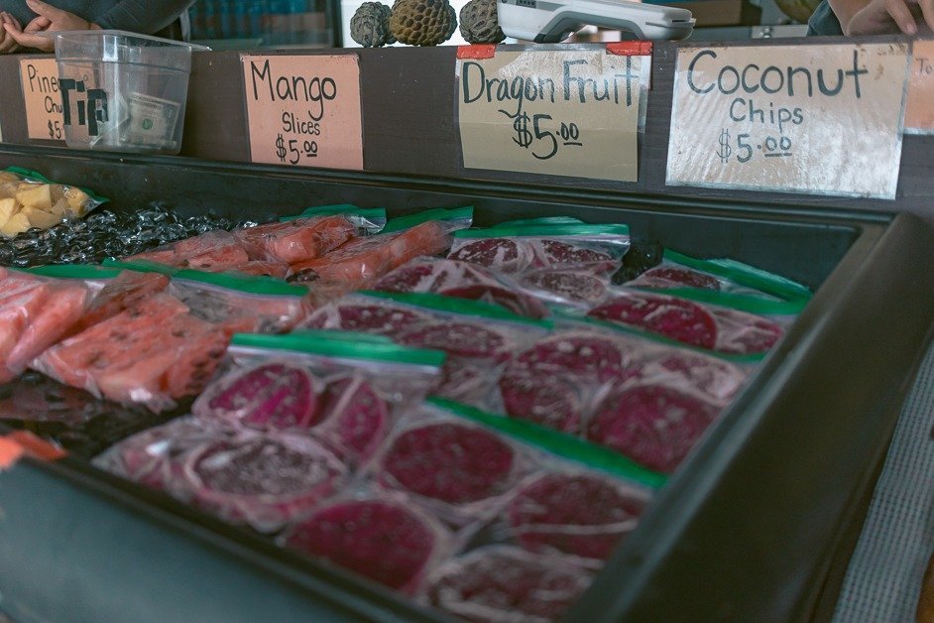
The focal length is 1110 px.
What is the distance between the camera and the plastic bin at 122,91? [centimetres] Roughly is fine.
152 centimetres.

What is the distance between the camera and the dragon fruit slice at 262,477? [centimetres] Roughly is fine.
71 centimetres.

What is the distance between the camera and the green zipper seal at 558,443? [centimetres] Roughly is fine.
71 centimetres.

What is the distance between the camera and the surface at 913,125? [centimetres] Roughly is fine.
97 centimetres.

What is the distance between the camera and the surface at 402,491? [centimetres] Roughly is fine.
69 centimetres.

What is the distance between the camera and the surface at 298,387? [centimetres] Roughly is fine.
79 centimetres.

